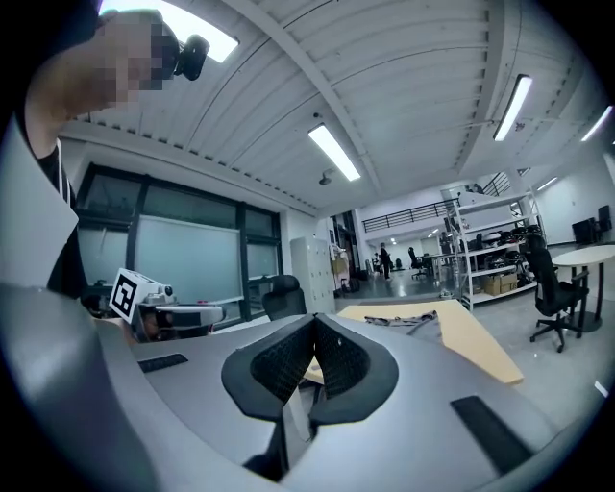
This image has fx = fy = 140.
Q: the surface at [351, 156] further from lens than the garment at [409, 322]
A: yes
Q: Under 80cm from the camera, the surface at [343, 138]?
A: no
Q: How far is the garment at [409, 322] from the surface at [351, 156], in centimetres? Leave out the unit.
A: 235.7
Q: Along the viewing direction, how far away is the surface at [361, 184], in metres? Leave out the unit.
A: 2.984
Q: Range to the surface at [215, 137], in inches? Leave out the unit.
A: 54.8
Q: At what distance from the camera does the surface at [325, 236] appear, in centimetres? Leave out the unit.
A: 448.6
